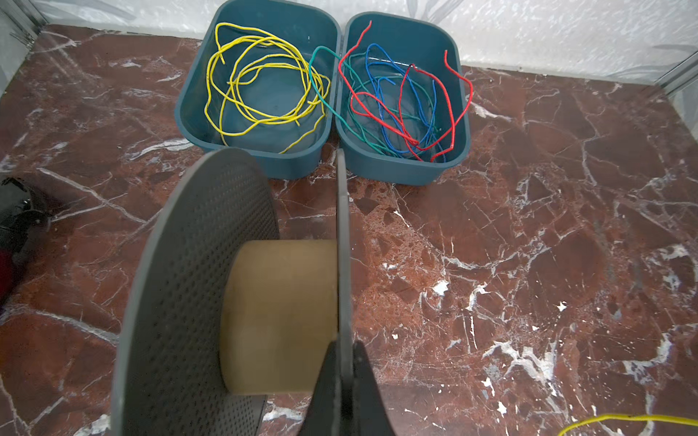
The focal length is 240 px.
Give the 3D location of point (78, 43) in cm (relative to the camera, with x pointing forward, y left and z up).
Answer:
(35.5, 39.0, 23.6)

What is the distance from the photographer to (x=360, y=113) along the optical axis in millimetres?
362

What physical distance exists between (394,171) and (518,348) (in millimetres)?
236

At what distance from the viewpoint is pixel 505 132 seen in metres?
0.402

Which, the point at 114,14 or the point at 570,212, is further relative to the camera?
the point at 114,14

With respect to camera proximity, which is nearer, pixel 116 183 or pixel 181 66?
pixel 116 183

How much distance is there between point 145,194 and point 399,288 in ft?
1.034

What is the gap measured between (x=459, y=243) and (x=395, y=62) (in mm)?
295

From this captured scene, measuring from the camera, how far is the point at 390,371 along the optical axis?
0.253m

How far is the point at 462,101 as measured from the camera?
31.5 cm

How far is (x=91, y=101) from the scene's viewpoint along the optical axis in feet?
1.060

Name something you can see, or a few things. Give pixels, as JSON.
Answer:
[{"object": "spool", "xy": [197, 287]}]

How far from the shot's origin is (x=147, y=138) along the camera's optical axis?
0.314 meters

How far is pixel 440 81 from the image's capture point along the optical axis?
36.2 cm

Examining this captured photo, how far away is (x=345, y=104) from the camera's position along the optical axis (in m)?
0.336

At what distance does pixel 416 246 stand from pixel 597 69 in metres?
0.589

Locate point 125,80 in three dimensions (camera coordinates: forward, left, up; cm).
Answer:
(34.2, 31.1, 17.8)

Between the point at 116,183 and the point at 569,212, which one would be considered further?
the point at 569,212
